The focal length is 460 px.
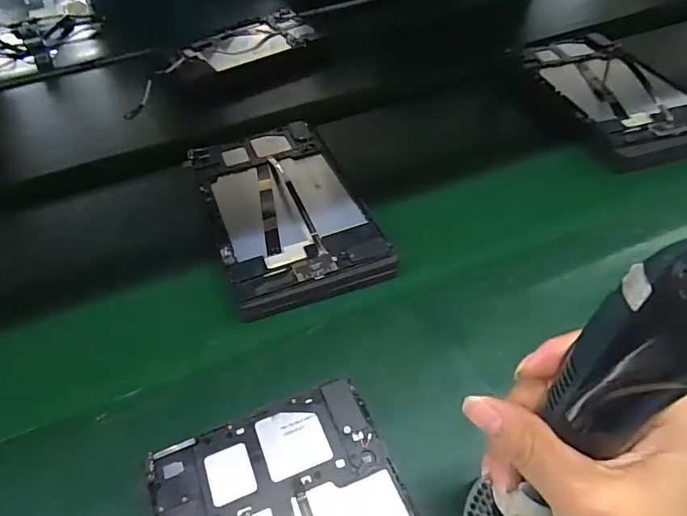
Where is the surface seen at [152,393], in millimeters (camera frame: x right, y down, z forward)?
(-152, 108, 357)

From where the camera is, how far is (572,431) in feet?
0.679

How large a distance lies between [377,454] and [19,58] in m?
0.940

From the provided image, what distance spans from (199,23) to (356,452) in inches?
56.72

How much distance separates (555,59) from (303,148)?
0.379 metres

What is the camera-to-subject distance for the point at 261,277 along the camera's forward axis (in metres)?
0.412

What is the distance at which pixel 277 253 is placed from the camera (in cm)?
43.4

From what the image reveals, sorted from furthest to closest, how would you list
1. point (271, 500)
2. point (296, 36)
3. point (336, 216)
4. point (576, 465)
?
point (296, 36) > point (336, 216) > point (271, 500) > point (576, 465)

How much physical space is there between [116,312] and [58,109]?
617 mm

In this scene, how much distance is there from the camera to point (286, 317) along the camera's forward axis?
41.1 cm

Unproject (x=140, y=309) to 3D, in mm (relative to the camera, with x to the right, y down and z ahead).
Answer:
(-183, 46, 404)

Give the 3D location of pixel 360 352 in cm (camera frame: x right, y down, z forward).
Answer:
(1.3, 7.7, 38.2)

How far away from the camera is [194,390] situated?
362 mm

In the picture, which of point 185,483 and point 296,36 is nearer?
point 185,483

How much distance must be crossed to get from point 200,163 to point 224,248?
14.6 cm

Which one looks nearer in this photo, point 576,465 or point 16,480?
point 576,465

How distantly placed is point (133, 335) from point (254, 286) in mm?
113

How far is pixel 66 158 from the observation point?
81.3cm

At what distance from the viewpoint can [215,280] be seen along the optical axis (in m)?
0.430

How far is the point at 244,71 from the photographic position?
693 millimetres

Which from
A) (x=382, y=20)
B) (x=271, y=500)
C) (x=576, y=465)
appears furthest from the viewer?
(x=382, y=20)

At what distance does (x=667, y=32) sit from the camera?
82.4 centimetres

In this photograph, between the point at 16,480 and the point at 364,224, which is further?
the point at 364,224
